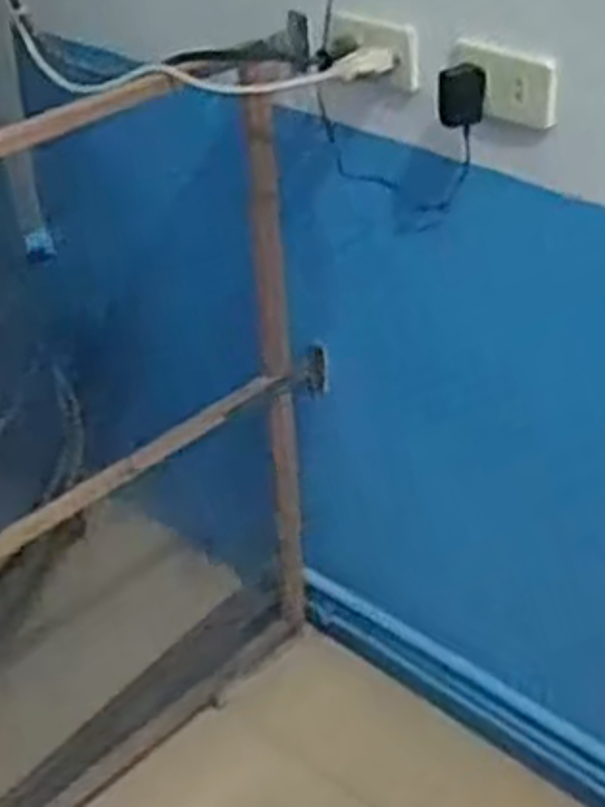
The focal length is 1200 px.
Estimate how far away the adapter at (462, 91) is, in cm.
118.1
